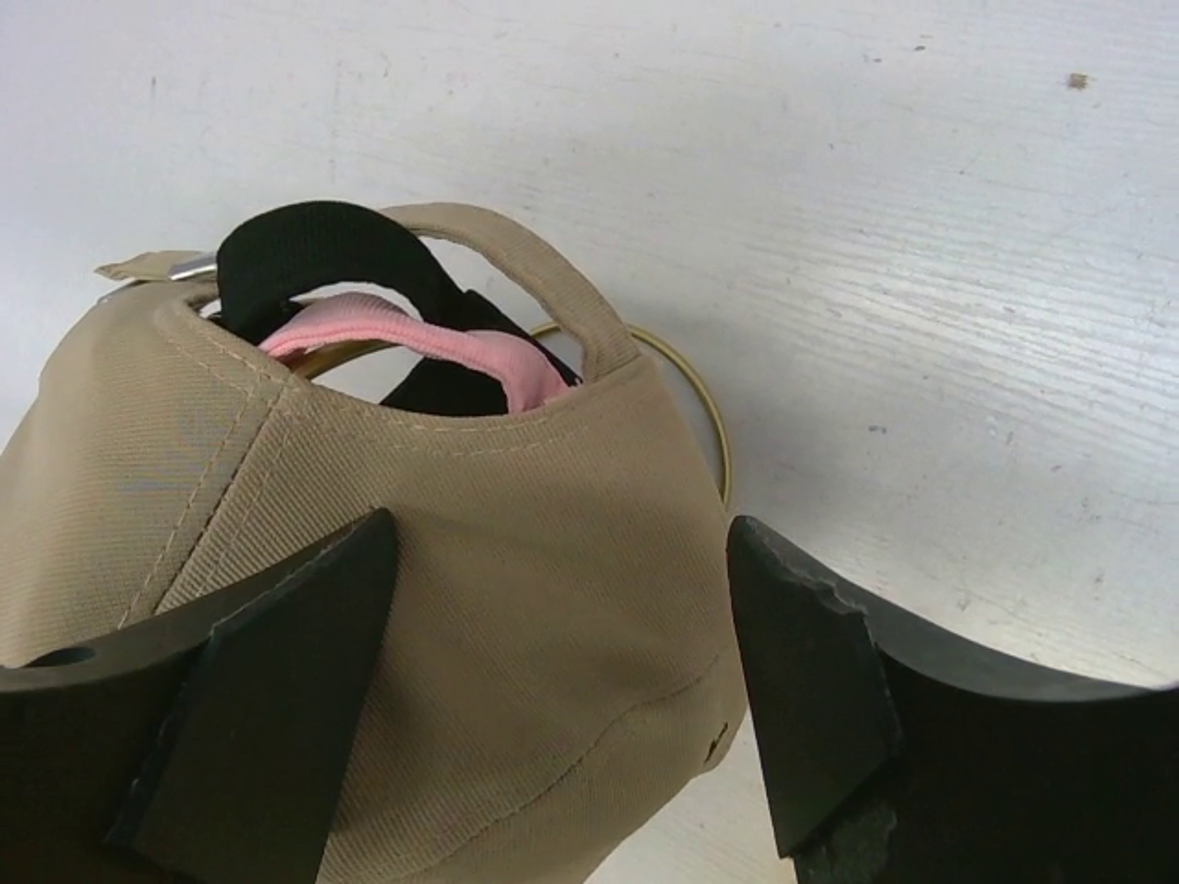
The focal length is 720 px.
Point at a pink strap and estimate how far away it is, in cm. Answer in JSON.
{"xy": [443, 343], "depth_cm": 14.8}
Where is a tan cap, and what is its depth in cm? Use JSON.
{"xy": [424, 553], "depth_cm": 14.5}
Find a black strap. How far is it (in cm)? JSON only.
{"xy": [323, 240], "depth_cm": 13.9}
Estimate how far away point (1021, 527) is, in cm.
27.8
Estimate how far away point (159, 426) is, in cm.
13.2
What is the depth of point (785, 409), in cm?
31.0
